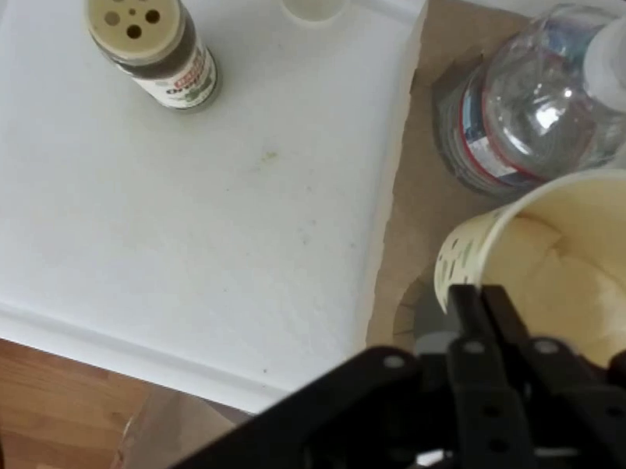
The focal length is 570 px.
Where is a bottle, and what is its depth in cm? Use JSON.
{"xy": [538, 118], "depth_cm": 20.9}
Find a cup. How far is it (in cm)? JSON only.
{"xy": [323, 5], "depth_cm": 34.3}
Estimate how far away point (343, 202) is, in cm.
36.0
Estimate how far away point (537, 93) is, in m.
0.209
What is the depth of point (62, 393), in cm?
124.7
